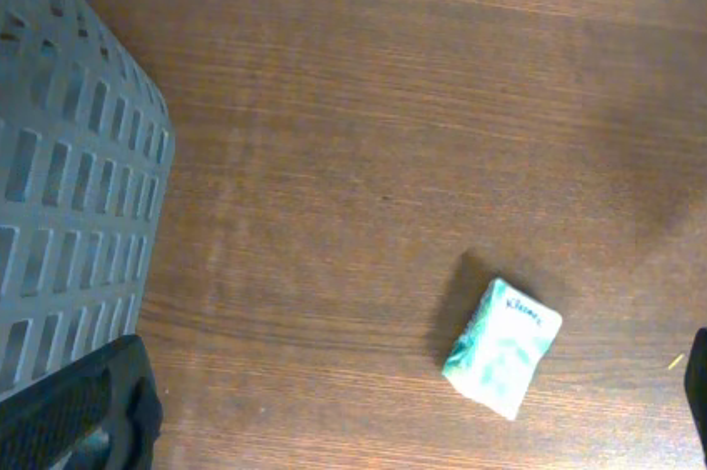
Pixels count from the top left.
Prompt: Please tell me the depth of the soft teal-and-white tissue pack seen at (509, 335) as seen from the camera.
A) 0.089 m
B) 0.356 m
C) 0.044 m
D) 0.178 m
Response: B

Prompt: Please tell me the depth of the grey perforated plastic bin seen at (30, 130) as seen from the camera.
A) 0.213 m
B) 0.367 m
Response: A

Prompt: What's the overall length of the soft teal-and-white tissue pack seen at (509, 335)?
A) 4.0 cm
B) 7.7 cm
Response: B

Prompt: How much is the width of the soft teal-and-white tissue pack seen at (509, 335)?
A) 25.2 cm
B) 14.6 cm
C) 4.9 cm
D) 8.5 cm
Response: C

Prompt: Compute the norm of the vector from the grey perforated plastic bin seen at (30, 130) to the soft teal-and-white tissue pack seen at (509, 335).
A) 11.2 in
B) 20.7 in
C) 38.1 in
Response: A

